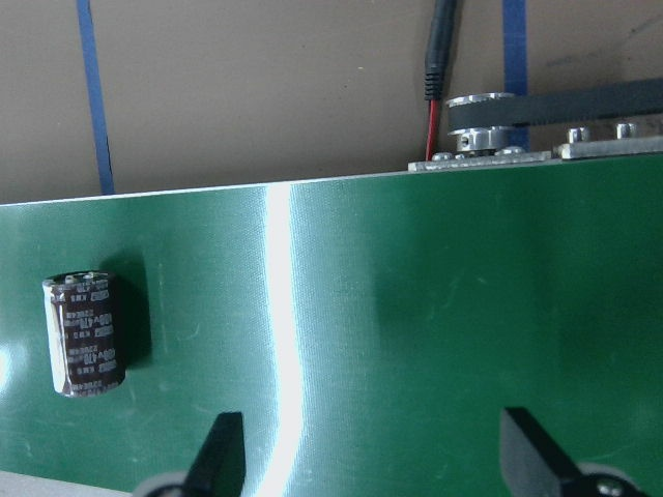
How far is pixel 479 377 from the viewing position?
0.594 feet

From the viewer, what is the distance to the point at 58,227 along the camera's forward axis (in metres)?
0.232

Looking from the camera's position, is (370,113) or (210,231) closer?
(210,231)

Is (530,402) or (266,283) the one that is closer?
(530,402)

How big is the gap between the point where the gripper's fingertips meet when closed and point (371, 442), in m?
0.044

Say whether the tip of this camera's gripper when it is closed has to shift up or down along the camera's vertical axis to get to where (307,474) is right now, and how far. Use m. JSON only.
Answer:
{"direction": "down", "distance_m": 0.040}

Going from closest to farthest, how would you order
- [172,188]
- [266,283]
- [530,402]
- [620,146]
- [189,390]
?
[620,146], [530,402], [266,283], [189,390], [172,188]

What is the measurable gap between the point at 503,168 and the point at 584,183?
26 mm

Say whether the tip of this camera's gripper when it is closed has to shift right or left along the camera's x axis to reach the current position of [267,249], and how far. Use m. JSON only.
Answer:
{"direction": "left", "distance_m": 0.040}

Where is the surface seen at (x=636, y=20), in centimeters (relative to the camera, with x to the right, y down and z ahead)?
(12.7, -9.6, 20.2)

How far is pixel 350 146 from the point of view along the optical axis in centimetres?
24.9

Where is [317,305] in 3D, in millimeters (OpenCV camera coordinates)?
(-8, 25, 197)

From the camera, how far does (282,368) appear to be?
0.206 metres

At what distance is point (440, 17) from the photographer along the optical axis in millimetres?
220

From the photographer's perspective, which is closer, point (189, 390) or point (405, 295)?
point (405, 295)

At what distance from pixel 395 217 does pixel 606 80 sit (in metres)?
0.118

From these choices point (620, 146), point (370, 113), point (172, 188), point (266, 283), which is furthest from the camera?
point (172, 188)

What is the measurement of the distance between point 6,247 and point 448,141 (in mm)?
229

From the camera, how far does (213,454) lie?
0.121 meters

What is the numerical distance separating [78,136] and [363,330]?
230mm

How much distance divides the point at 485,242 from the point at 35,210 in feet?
0.693

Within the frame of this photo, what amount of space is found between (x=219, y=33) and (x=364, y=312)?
0.579ft

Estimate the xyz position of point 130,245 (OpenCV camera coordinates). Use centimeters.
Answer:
(-9.6, 0.0, 22.1)

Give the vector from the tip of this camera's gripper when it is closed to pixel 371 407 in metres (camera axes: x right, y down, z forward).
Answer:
(0.003, 0.006, 0.036)

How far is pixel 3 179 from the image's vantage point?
32.6 centimetres

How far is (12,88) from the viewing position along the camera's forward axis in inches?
12.28

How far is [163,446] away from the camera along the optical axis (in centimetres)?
23.1
